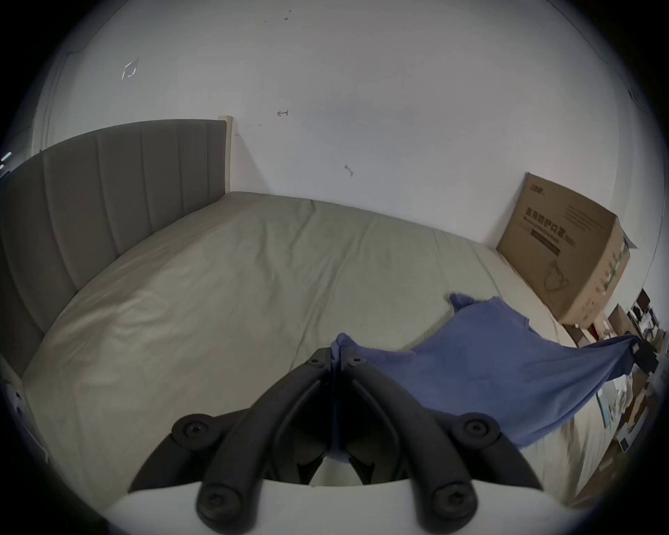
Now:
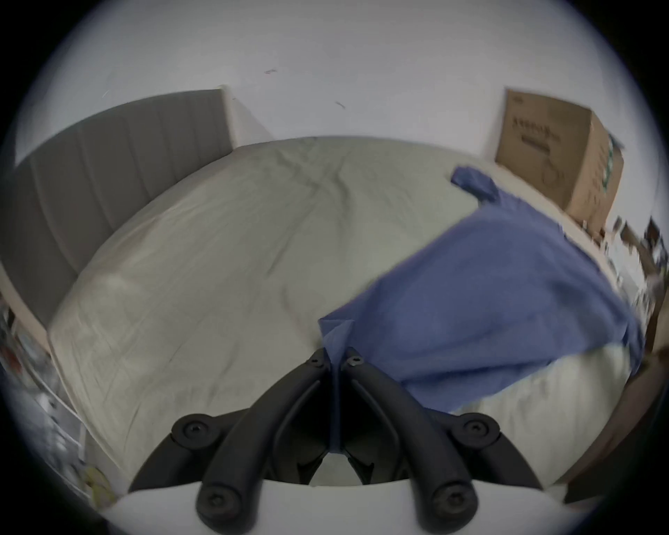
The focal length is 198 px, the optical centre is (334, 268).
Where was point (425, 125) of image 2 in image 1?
[434, 207]
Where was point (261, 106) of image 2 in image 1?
[263, 151]
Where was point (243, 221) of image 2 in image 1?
[192, 390]
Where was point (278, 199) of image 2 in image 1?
[233, 359]
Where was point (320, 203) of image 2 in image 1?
hidden
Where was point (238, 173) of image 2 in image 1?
[206, 264]
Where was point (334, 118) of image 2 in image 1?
[337, 183]
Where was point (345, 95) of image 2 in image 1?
[355, 159]
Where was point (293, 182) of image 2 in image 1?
[257, 322]
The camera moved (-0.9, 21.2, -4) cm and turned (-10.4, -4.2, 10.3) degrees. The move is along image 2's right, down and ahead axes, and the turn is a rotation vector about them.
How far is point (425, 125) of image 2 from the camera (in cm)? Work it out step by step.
Same point in image 1: (434, 207)
Lens distortion: too large to triangulate
Depth: about 77.5 cm
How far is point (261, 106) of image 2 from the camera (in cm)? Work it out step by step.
Same point in image 1: (263, 151)
Lens distortion: too large to triangulate
Depth: about 74.0 cm
